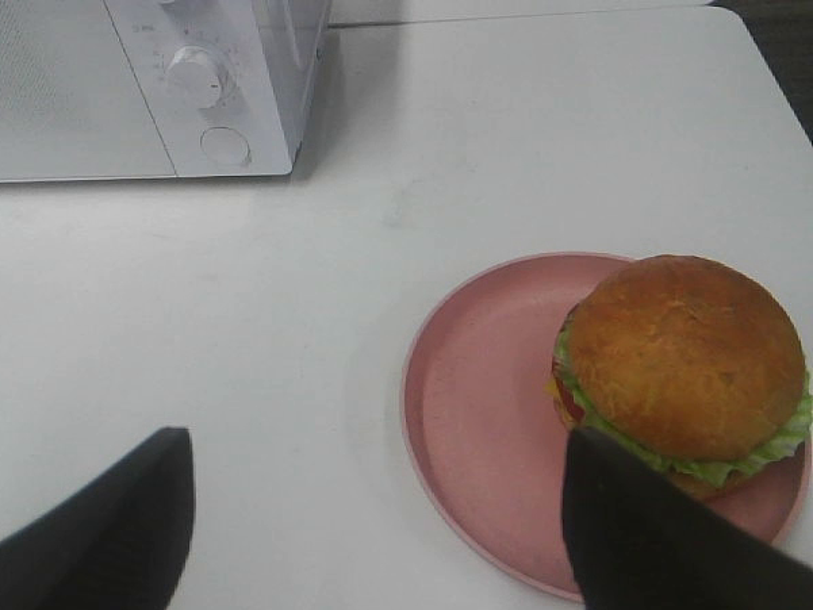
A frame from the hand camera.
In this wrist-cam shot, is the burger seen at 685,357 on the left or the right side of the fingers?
Right.
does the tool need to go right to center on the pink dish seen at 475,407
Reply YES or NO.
YES.
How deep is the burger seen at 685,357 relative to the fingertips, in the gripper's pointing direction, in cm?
16.1 centimetres.
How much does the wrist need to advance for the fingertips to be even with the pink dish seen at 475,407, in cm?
23.6 centimetres.
